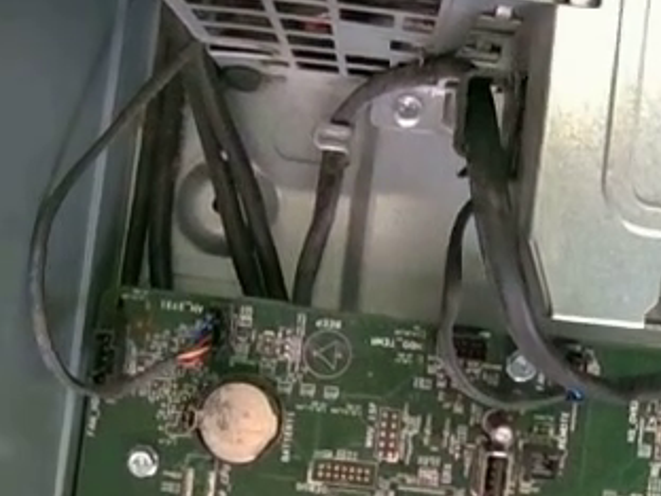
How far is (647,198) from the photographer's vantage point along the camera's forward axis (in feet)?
0.444

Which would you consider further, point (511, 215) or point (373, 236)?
point (373, 236)

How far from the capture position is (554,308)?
5.39 inches

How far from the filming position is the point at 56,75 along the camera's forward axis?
0.596 ft

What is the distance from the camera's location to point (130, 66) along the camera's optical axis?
21.8 cm

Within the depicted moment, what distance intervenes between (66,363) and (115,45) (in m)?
0.080

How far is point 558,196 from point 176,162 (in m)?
0.130

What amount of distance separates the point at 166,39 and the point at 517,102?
104mm

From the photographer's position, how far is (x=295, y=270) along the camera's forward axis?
0.237m

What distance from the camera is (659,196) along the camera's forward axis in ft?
0.444

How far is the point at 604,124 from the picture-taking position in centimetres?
13.6

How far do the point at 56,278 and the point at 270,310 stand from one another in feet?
0.176

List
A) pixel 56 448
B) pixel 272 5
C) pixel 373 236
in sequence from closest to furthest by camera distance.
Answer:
1. pixel 272 5
2. pixel 56 448
3. pixel 373 236

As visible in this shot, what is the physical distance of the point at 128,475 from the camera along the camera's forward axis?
22.2 centimetres

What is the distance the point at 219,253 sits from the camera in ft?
0.781

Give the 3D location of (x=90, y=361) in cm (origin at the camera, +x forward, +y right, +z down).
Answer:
(21.6, -6.0, 2.8)

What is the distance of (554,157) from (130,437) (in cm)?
13.9

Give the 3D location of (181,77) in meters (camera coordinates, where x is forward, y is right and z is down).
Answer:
(0.228, -0.040, -0.046)

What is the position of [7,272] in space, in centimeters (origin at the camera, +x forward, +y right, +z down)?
(17.2, -6.4, 0.5)

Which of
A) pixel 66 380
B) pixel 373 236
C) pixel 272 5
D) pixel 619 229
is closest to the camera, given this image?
pixel 619 229

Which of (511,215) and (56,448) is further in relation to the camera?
(56,448)

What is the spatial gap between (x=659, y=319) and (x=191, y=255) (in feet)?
0.456
